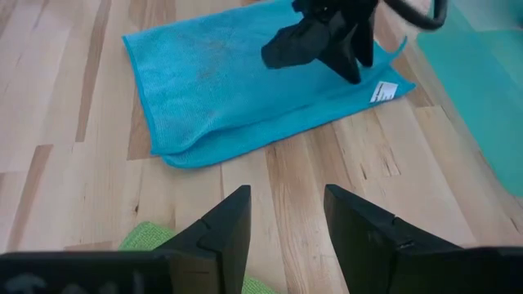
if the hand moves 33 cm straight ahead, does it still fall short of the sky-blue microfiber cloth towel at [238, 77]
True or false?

False

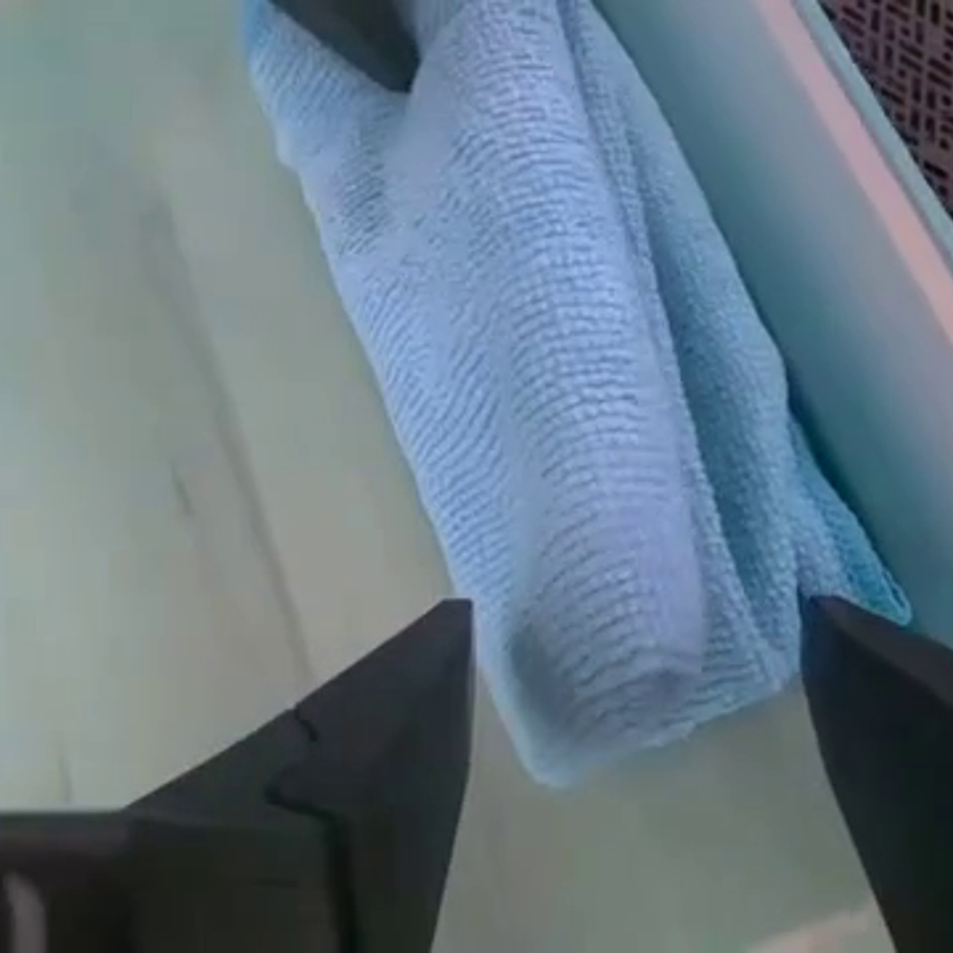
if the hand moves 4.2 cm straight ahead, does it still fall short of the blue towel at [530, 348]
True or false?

False

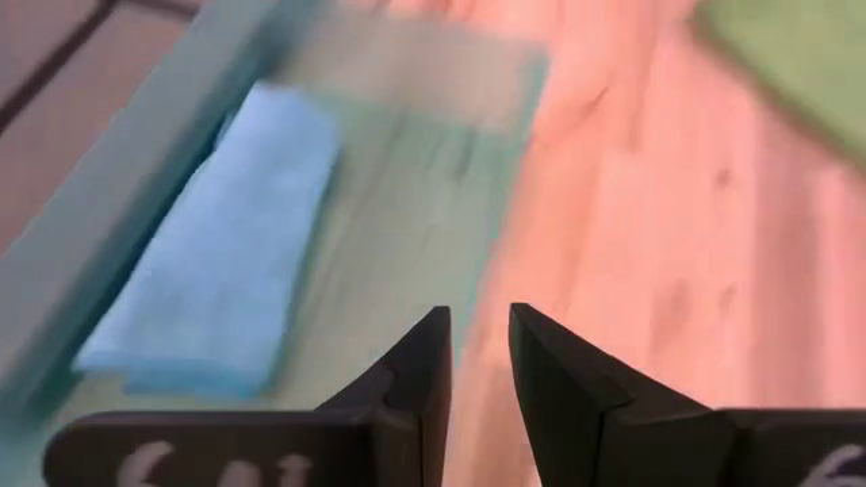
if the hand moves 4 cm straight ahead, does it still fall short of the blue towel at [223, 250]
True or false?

True

